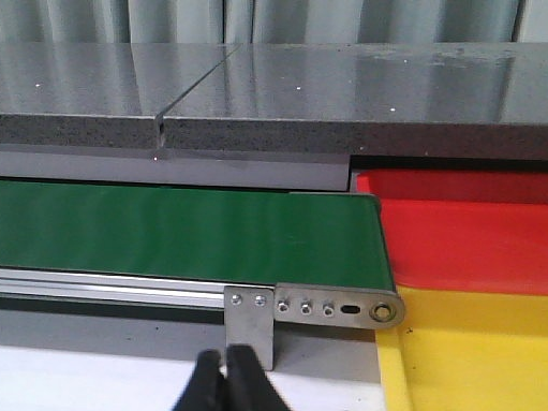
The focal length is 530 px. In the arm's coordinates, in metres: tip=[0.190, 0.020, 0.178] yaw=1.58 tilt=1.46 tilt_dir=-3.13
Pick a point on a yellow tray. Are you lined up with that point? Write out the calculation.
Yellow tray: at (492, 409)
Spot straight below the gripper: below the image
Error right in the image ≈ 0.153 m
Error up in the image ≈ 0.160 m
Image right, in the arm's axes = (cos(yaw), sin(yaw)) = (cos(1.58), sin(1.58)) = (-0.009, 1.000)
Image up, in the arm's axes = (-sin(yaw), cos(yaw)) = (-1.000, -0.009)
Move = error right × image right + error up × image up = 0.153 × (-0.009, 1.000) + 0.160 × (-1.000, -0.009) = (-0.161, 0.152) m
New position = tip + move = (0.190, 0.020) + (-0.161, 0.152) = (0.029, 0.172) m
Length of the move = √((-0.161)² + 0.152²) = 0.221 m
Lined up (within 0.02 m)? 0.221 ≥ 0.02, so no
